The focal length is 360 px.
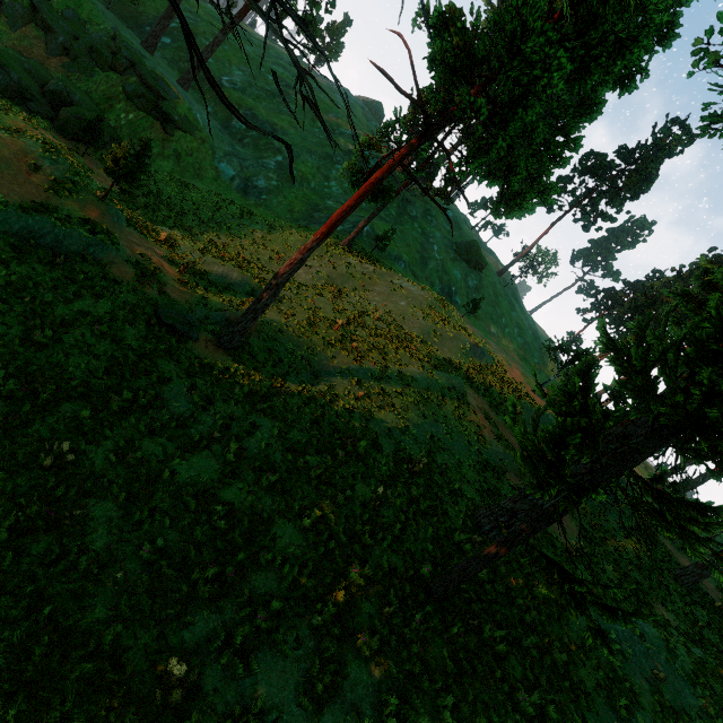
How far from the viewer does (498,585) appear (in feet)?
36.0

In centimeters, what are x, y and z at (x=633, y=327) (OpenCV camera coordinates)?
(602, -76, 801)

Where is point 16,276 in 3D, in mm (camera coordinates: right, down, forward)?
(-11203, -2769, 11734)

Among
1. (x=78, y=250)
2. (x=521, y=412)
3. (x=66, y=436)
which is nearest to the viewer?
(x=66, y=436)

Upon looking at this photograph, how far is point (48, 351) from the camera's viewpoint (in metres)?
10.8

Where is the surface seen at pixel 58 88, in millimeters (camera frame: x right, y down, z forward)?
(-22458, -20200, 26766)

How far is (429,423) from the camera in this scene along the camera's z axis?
17.8 meters

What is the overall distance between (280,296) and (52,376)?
12.8m

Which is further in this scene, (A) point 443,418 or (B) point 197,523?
(A) point 443,418

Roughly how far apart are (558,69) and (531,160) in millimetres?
4423

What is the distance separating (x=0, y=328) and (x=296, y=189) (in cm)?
3602

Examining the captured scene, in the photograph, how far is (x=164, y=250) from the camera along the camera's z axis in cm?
2027

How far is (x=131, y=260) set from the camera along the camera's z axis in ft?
52.7

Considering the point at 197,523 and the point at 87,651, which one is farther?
the point at 197,523

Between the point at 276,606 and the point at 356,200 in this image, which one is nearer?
the point at 276,606

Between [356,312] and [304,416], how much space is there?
11916mm

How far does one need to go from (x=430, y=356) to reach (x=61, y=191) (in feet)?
69.8

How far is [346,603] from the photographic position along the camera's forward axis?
8234mm

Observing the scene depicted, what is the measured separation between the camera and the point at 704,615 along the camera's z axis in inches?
729

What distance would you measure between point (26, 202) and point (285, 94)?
49.5 m

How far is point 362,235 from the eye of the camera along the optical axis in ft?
131

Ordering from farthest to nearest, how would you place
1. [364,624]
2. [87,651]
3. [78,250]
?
[78,250], [364,624], [87,651]

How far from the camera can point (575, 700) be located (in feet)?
29.9
